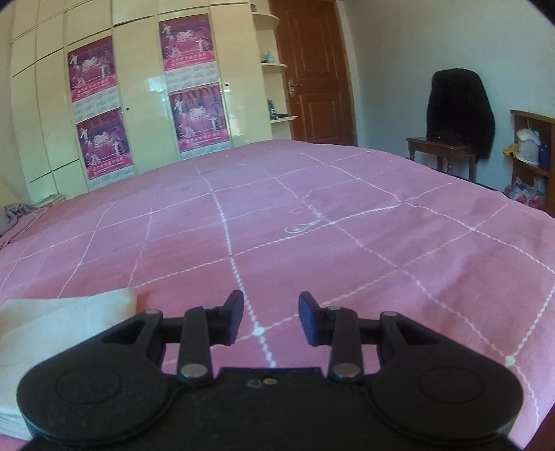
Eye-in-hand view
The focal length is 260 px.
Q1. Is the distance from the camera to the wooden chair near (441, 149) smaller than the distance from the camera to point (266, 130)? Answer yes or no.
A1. yes

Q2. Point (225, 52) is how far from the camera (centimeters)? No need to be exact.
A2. 159

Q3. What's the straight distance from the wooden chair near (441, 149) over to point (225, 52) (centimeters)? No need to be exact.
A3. 170

